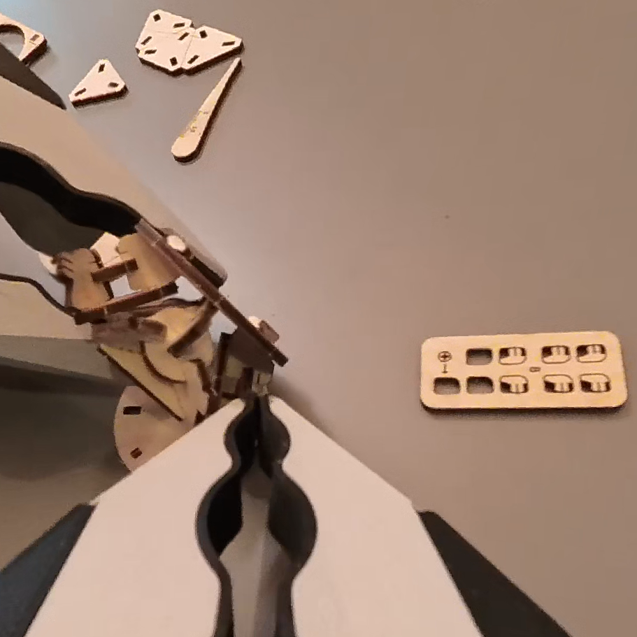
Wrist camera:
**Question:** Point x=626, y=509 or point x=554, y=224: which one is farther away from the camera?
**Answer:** point x=554, y=224

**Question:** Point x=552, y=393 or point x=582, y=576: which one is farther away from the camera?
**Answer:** point x=552, y=393

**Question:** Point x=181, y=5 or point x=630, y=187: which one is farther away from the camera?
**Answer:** point x=181, y=5

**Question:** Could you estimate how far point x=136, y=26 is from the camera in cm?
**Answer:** 32.5

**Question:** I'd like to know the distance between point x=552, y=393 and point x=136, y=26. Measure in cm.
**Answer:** 28.0

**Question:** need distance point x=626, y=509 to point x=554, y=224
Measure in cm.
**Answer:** 9.7

